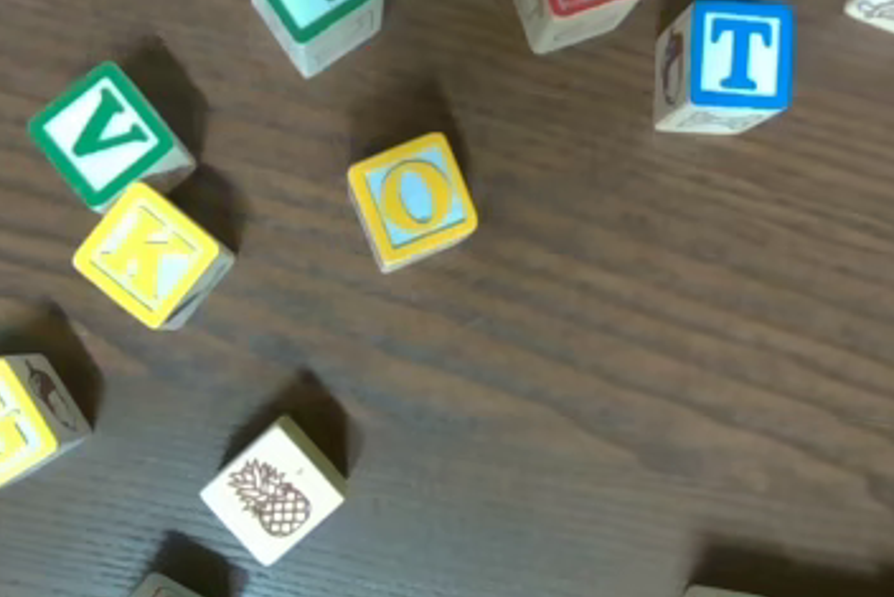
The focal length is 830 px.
Question: Measuring in pixels up from the bottom edge of the photo, is the pineapple block @ x=273, y=491 at a lesser height than the plain yellowish cube @ x=148, y=257?
Answer: Yes.

Question: Reading the photo row by row from the top, which of the pineapple block @ x=273, y=491 or the plain yellowish cube @ x=148, y=257 would you reach first?
Answer: The plain yellowish cube.

